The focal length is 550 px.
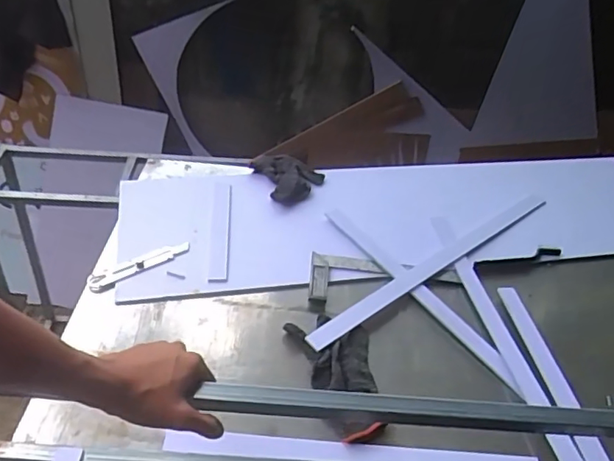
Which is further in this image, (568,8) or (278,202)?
(568,8)

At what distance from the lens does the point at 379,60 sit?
1.487 m

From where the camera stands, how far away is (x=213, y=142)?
72.71 inches

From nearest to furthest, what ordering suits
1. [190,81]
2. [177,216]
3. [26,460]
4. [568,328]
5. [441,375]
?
[26,460] → [441,375] → [568,328] → [177,216] → [190,81]

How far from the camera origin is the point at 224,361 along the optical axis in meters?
0.721

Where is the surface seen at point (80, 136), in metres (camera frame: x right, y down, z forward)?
(-0.678, -0.281, 1.642)

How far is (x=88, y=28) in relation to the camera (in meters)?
1.469

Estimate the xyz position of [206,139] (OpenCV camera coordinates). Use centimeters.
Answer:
(-33.5, -30.4, 183.1)

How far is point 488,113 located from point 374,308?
97.5 cm

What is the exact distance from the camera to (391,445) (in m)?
0.653

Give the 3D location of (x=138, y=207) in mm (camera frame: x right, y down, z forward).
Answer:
(-293, -40, 957)

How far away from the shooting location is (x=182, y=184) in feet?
3.241

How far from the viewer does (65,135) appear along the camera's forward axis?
1.640 m

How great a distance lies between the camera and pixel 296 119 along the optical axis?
1.755 meters

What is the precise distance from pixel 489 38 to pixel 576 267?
0.758m

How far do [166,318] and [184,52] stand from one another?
1.021m

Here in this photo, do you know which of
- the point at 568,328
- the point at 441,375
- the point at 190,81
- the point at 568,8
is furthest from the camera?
the point at 190,81

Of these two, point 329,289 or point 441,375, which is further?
point 329,289

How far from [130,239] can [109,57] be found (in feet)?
2.699

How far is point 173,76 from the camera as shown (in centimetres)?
158.3

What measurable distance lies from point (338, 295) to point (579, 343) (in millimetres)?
349

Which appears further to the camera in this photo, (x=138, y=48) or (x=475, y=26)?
(x=138, y=48)

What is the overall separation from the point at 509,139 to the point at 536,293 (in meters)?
0.837
